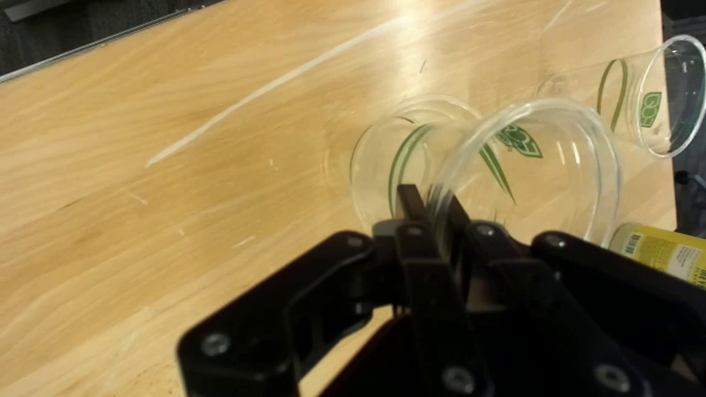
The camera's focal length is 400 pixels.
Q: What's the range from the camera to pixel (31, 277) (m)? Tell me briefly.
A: The distance between the lens and pixel (31, 277) is 0.25 m.
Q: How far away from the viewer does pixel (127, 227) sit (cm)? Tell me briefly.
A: Looking through the camera, pixel (127, 227) is about 26 cm away.
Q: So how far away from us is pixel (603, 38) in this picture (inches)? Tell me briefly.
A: Pixel (603, 38) is at a depth of 16 in.
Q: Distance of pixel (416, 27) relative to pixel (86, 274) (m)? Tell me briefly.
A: The distance of pixel (86, 274) from pixel (416, 27) is about 0.30 m.
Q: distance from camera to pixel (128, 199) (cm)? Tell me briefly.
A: Measured from the camera, pixel (128, 199) is 26 cm away.
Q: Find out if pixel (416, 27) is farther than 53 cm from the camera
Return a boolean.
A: false
